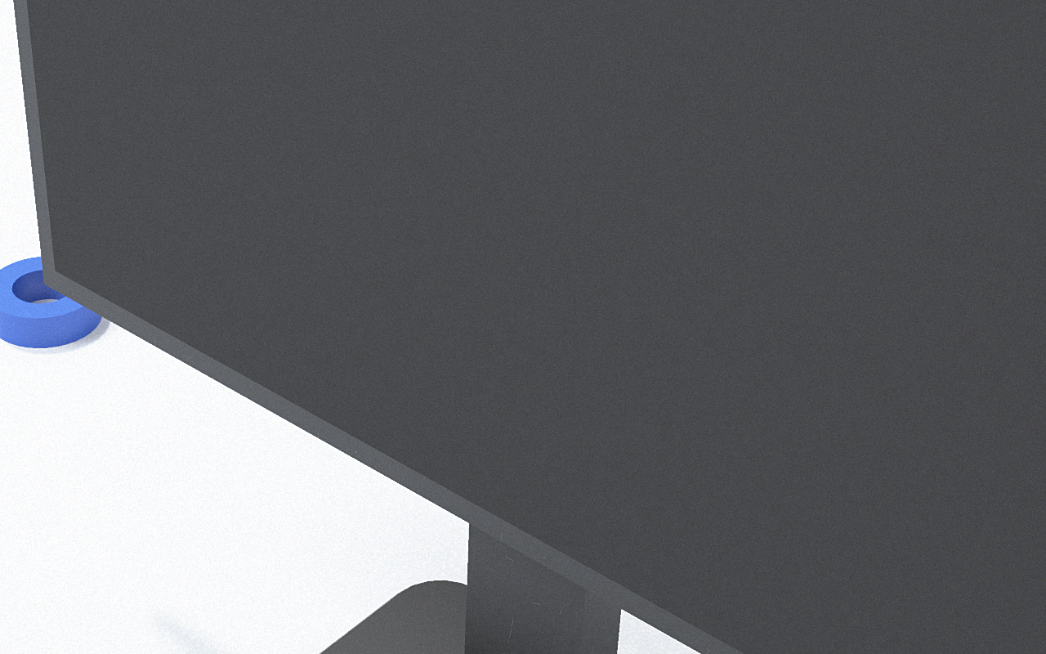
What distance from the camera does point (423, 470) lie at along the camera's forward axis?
2.496 ft

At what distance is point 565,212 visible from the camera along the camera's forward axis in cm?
65.5

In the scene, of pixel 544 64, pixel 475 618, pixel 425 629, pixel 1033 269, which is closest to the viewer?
pixel 1033 269

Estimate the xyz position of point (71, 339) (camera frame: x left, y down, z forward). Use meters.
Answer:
(0.236, 0.007, 1.078)

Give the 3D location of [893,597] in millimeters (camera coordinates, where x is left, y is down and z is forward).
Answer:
(-114, 83, 636)

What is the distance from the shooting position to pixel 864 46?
555mm

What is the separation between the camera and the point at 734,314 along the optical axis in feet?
2.059

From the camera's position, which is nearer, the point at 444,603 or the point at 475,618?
the point at 475,618

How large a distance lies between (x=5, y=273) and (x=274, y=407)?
13.61 inches

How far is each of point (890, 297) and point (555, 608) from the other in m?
0.229

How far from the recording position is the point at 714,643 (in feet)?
2.296

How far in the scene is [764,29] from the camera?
0.574 meters

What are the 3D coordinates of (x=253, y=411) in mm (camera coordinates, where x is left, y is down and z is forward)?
(135, 43, 1037)

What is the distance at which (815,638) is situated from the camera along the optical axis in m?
0.666

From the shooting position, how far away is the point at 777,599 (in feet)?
2.198

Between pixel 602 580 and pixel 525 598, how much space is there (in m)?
0.057

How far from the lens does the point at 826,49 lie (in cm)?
56.3

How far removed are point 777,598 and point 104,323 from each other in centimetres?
53.0

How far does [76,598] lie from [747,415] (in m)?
0.397

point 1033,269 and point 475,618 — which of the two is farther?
point 475,618

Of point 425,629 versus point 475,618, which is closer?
point 475,618

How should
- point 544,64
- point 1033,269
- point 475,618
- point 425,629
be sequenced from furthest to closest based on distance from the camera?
point 425,629, point 475,618, point 544,64, point 1033,269

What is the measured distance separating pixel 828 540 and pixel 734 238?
103 millimetres
